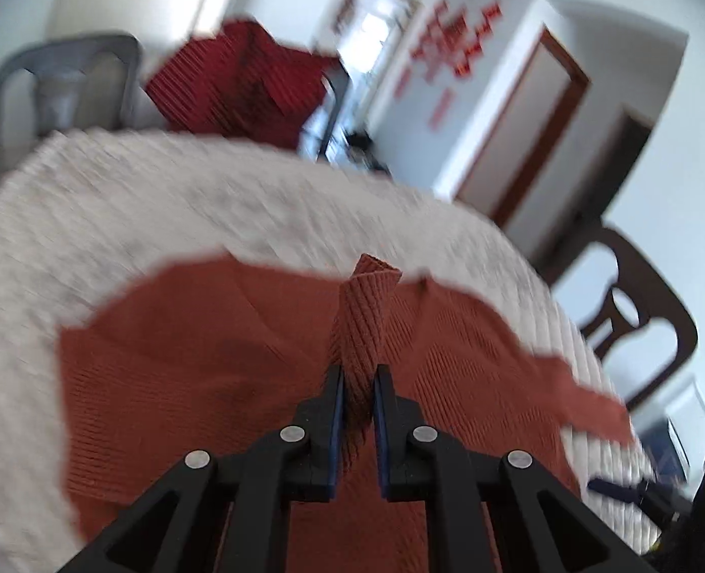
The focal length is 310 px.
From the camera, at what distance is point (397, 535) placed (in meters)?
0.120

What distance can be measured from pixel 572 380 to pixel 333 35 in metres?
3.315

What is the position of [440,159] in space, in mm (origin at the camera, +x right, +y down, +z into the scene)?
(674, -985, 2211)

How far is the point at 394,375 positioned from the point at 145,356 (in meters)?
0.157

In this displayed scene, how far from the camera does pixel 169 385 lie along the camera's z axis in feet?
0.451

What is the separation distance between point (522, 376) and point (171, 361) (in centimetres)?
27.7

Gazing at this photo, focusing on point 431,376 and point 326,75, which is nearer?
point 431,376

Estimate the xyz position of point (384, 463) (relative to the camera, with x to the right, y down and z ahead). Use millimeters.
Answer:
(8, 44, 68)

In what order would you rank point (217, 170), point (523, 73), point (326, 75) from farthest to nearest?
point (523, 73)
point (326, 75)
point (217, 170)

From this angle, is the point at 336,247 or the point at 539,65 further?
the point at 539,65

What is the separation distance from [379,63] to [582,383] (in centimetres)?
360.0

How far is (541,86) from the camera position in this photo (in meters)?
1.892

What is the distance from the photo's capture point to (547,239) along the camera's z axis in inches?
98.24

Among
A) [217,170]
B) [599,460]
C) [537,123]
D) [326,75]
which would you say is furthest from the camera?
[537,123]

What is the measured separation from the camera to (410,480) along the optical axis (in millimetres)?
61

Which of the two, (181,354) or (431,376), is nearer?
(181,354)

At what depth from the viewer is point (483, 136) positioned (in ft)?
6.539

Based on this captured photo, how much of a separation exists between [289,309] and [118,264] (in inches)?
5.53

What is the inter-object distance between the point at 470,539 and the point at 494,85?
2.422 metres

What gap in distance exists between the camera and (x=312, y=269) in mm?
269

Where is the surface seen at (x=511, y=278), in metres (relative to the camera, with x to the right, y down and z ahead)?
(0.241, -0.013, 0.430)

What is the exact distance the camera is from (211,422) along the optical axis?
0.440ft

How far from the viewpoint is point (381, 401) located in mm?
92
